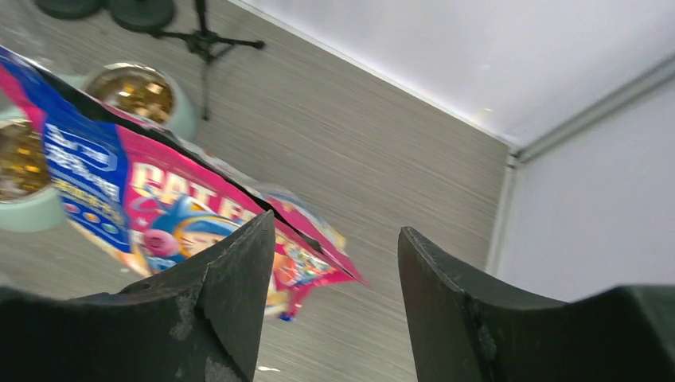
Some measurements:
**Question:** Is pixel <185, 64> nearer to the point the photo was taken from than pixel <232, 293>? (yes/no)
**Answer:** No

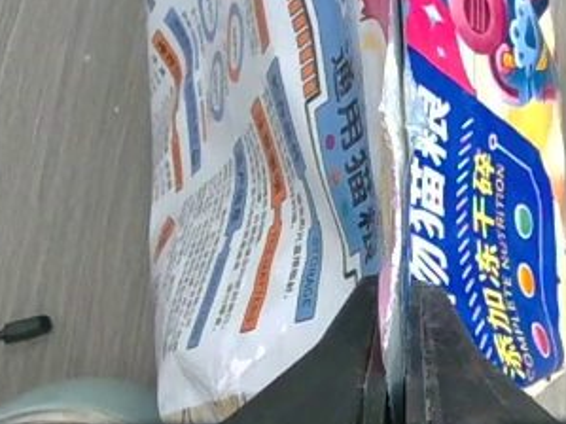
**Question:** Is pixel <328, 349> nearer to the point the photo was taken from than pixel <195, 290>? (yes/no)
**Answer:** Yes

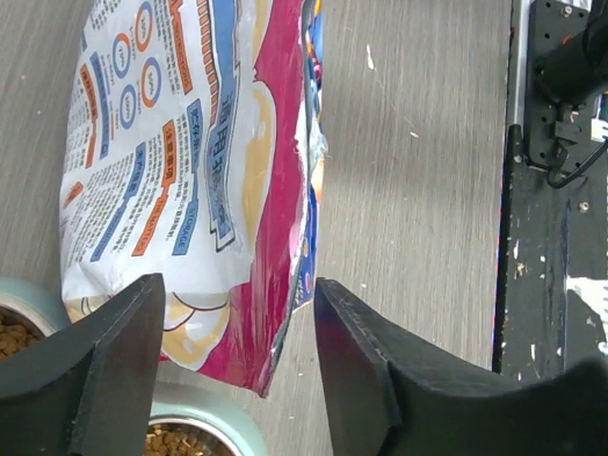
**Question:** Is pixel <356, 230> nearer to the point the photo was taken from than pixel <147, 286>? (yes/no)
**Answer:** No

